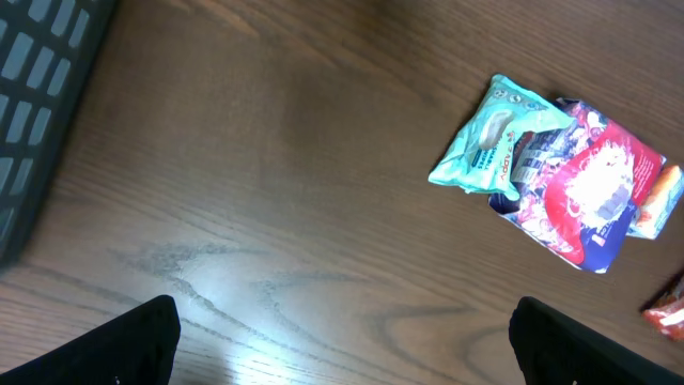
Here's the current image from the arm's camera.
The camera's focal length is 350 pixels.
<question>How far away does point (125,255) sit from the point where this was shot (inches)? Tell me briefly.</question>
<answer>Estimated at 11.7 inches.</answer>
<question>Estimate depth: point (96,19). (Unit: inches) Tell me briefly.</question>
<answer>Looks like 10.3 inches.</answer>
<question>Say whether point (580,230) is located less than 7.2 inches from the camera that shot this.</question>
<answer>no</answer>
<question>What's the spatial distance between point (580,230) and point (304,181) (inches)? Tell me briefly.</question>
<answer>10.0 inches</answer>
<question>Estimate the camera's range to point (417,256). (Unit: inches) Tell me briefly.</question>
<answer>13.6 inches from the camera.</answer>
<question>Range to point (346,92) (inches)? Tell me briefly.</question>
<answer>Close to 12.9 inches.</answer>
